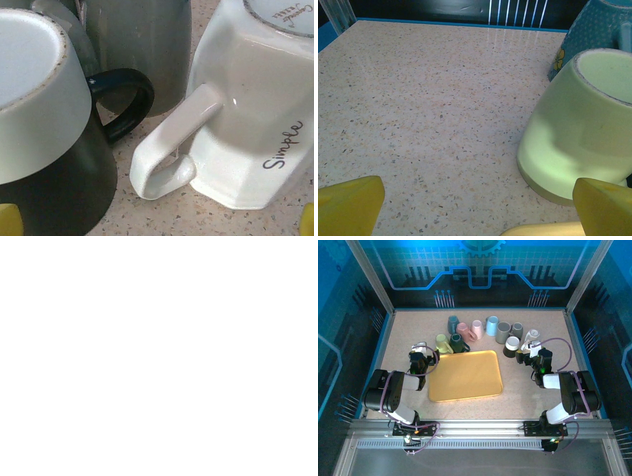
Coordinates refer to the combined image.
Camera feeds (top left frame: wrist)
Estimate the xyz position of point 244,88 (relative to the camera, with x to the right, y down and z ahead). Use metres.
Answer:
(0.034, -0.012, 0.111)

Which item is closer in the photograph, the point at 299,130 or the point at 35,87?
the point at 35,87

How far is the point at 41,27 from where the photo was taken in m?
0.114

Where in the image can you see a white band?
(4, 125)

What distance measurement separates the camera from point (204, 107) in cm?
12.5

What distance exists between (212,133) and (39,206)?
8.5 centimetres

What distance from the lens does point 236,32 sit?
0.106 metres

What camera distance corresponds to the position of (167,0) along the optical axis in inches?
6.32

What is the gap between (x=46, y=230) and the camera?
0.138 meters

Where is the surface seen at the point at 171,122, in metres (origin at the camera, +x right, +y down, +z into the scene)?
(0.006, 0.002, 0.130)

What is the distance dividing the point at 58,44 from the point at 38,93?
25mm

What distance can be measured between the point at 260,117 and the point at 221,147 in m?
0.029

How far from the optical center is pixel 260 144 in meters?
0.124

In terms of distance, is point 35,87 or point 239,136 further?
point 239,136

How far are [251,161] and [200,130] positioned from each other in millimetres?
28

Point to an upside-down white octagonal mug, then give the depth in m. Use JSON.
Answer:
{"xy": [284, 97], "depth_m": 0.105}

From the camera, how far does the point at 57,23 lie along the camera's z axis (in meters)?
0.117

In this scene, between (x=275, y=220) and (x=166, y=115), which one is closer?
(x=275, y=220)

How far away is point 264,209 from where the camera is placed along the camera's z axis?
0.570 feet
